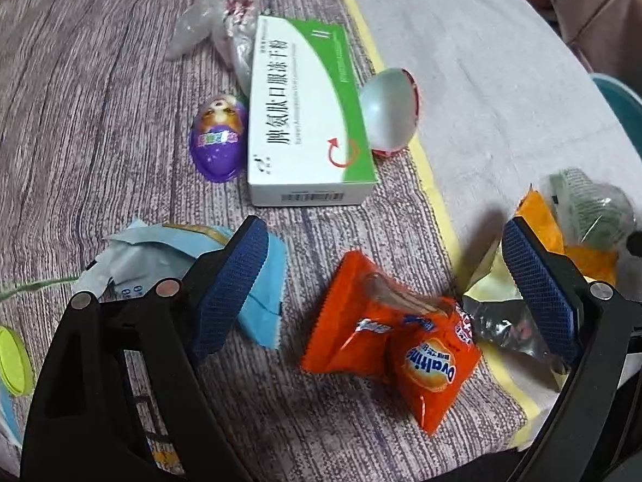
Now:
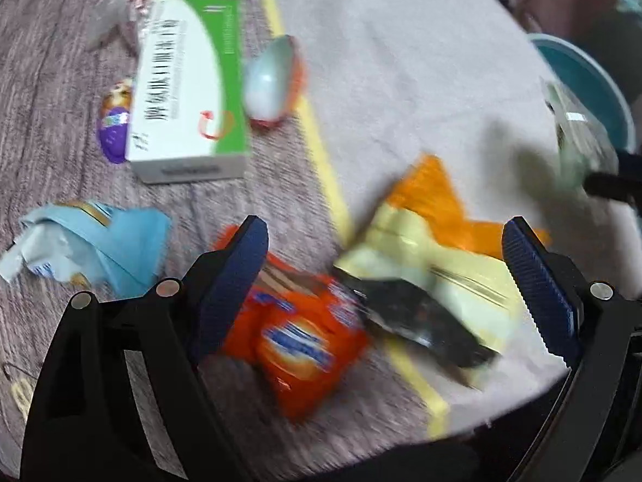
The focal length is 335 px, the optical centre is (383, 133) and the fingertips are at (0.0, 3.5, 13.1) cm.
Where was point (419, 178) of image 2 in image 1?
[523, 209]
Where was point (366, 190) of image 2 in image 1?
[472, 219]
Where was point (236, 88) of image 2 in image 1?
[357, 117]
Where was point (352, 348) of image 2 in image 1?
[471, 363]
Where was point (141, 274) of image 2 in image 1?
[268, 301]
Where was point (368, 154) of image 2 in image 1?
[472, 186]
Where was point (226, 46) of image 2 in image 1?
[340, 74]
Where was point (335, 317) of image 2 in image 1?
[458, 336]
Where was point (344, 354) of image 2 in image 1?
[465, 369]
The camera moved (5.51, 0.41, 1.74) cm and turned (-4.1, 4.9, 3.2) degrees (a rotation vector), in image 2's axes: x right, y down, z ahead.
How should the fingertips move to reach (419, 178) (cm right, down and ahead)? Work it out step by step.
Same point in image 1: (523, 209)
Lens distortion: too large to triangulate
Depth by eye ≈ 17.7 cm
Right of the camera = (x - centre x) × depth / focal length = (419 - 383) × 17.7 / 335 = 1.9 cm
Down from the camera = (y - centre y) × depth / focal length = (178 - 133) × 17.7 / 335 = 2.4 cm
From the fingertips = (right, down, depth) - fingertips = (1.9, 2.4, 17.7) - (0.0, 3.5, 13.1) = (1.9, -1.1, 4.6) cm
Between the fingers? no
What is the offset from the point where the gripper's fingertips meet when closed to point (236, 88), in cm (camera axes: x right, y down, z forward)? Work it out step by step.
Same point in image 1: (357, 117)
Lens distortion: too large to triangulate
Depth by eye ≈ 19.1 cm
Right of the camera ≈ -9.1 cm
Down from the camera ≈ -2.8 cm
From the fingertips = (right, down, depth) - fingertips = (-9.1, -2.8, 19.1) - (0.0, 3.5, 13.1) = (-9.1, -6.3, 6.0) cm
Between the fingers? no
